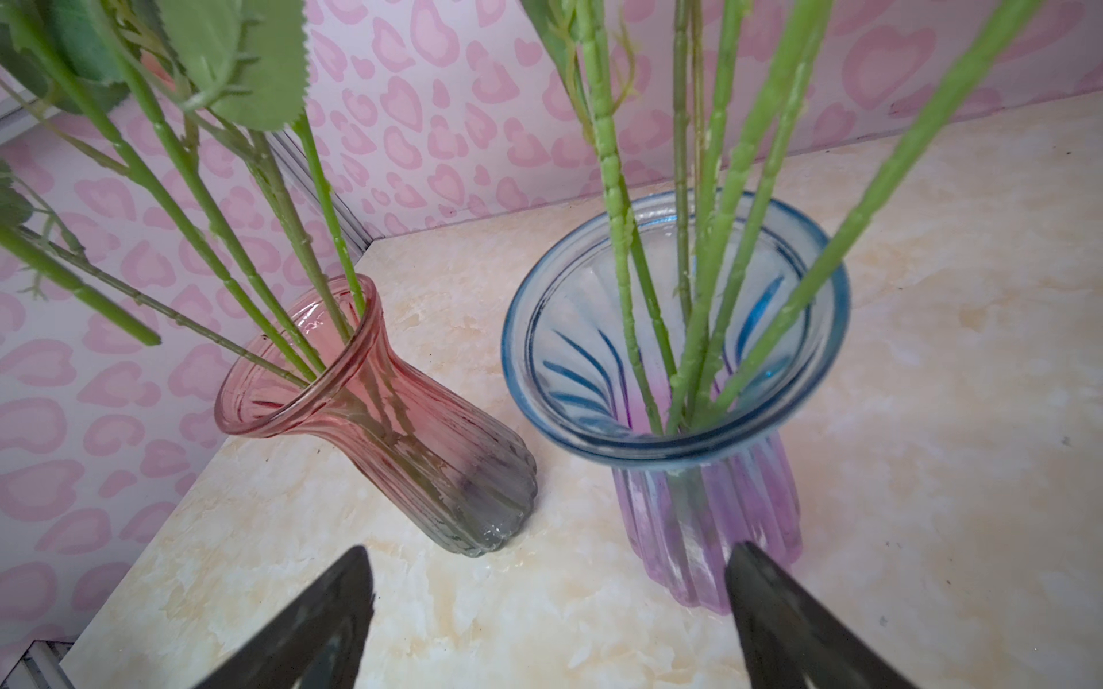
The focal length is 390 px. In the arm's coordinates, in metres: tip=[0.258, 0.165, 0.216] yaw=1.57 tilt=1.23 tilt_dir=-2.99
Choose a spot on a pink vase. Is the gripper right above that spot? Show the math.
Pink vase: pixel (450, 465)
Going straight down, the gripper lands at: (682, 656)
Error right in the picture: about -0.115 m
Error up in the picture: about 0.094 m
Picture right, in the arm's axes = (cos(yaw), sin(yaw)) = (cos(1.57), sin(1.57)) = (0.001, 1.000)
Picture up, in the arm's axes = (-sin(yaw), cos(yaw)) = (-1.000, 0.001)
Move = error right * picture right + error up * picture up = -0.115 * (0.001, 1.000) + 0.094 * (-1.000, 0.001) = (-0.094, -0.115) m
Goal = tip + move = (0.258, 0.165) + (-0.094, -0.115) = (0.164, 0.050) m
Distance to move = sqrt((-0.094)^2 + (-0.115)^2) = 0.149 m
Lined up (within 0.02 m)? 0.149 >= 0.02, so no
